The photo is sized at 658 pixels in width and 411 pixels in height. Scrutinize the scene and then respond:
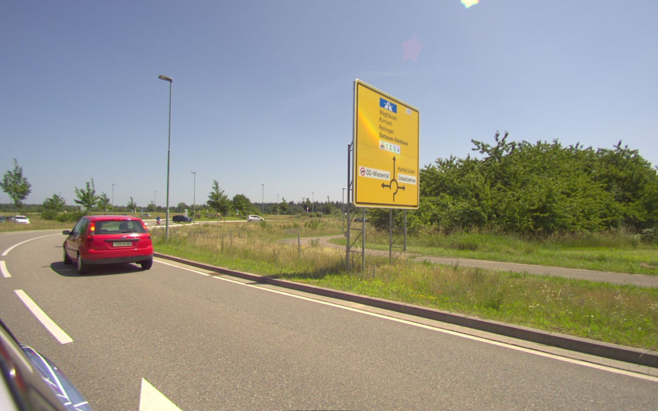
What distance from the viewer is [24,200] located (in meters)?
39.5

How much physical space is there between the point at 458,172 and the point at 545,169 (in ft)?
23.2

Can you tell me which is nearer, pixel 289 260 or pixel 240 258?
pixel 289 260

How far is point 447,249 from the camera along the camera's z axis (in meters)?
16.2

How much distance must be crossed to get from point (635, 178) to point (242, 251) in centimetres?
2899

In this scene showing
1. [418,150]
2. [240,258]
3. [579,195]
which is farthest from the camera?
[579,195]

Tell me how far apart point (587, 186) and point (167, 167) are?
88.7ft

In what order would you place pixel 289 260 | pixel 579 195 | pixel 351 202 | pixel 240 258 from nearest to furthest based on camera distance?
pixel 351 202 → pixel 289 260 → pixel 240 258 → pixel 579 195

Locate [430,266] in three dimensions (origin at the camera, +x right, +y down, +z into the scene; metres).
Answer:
(3.50, 1.98, 11.17)

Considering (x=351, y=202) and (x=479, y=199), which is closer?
(x=351, y=202)

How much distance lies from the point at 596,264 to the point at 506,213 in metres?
7.64

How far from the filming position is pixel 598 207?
70.9ft

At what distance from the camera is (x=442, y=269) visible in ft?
35.8

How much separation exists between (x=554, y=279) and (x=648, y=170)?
1049 inches

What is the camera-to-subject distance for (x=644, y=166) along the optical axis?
26197 millimetres

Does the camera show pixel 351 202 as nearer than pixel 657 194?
Yes

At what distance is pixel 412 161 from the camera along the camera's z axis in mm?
10107

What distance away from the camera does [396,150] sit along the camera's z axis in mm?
9501

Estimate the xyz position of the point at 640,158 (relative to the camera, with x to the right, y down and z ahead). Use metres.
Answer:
(24.98, -3.55, 26.98)

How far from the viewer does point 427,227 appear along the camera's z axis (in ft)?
67.8

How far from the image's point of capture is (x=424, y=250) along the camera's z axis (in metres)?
16.7

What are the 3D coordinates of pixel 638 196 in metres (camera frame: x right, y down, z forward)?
(23.25, -0.58, 25.22)

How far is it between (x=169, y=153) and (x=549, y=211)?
22426 mm
